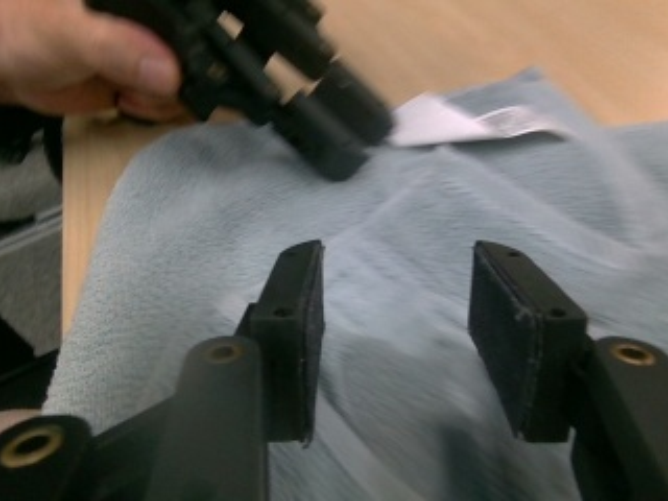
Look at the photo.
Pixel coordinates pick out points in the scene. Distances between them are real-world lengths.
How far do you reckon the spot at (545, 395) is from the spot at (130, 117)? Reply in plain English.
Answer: My estimate is 0.285 m.
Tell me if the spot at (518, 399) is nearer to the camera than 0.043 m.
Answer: no
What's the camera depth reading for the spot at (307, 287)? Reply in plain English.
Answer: 0.087 m from the camera.
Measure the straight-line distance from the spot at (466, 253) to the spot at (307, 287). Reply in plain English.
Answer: Looks like 0.114 m.
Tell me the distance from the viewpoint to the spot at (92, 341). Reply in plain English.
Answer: 0.178 m or so.
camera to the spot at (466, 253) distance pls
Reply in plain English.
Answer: Close to 0.184 m.
